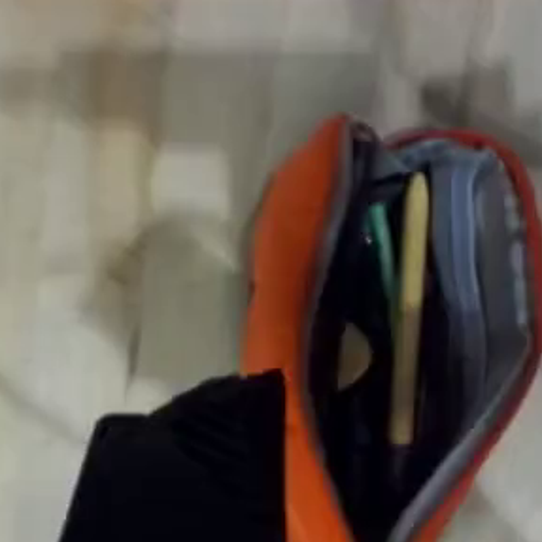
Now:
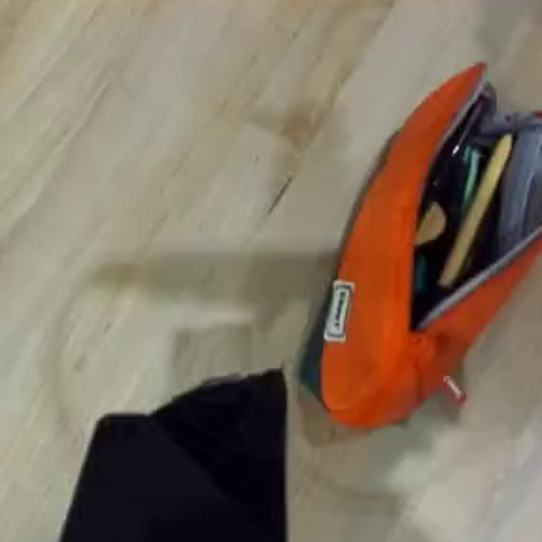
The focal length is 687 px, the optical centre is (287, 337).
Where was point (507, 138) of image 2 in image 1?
[417, 183]
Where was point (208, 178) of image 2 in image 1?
[26, 374]
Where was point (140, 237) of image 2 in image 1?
out of view
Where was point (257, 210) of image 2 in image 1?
[112, 389]
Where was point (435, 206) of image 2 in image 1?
[351, 328]
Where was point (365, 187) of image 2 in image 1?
[244, 299]
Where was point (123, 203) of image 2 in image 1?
out of view
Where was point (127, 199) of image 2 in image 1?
out of view
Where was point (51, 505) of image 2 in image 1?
out of view
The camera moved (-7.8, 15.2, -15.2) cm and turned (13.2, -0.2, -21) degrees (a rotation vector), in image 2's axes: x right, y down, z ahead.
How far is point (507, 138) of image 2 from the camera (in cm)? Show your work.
Same point in image 1: (417, 183)
Lens distortion: small
Corrected for the turn = (417, 183) rotated by (-13.2, 0.2, 21) degrees = (435, 396)
Shift in y = 396 - 138 = 258 px
Pixels from centre = 396 - 337 = 59 px
Depth = (focal length × move down - pixels from centre × move ahead) / shift = (687 × 15.2 - 59 × (-15.2)) / 258 = (10442.4 - (-896.8)) / 258 = 11339.2 / 258 = 44.0 cm
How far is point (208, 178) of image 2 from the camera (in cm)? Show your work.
Same point in image 1: (26, 374)
Lens distortion: small
Corrected for the turn = (26, 374) rotated by (-13.2, 0.2, 21) degrees = (-2, 434)
Shift in y = 434 - 178 = 256 px
Pixels from centre = 434 - 337 = 97 px
Depth = (focal length × move down - pixels from centre × move ahead) / shift = (687 × 15.2 - 97 × (-15.2)) / 256 = (10442.4 - (-1474.4)) / 256 = 11916.8 / 256 = 46.5 cm
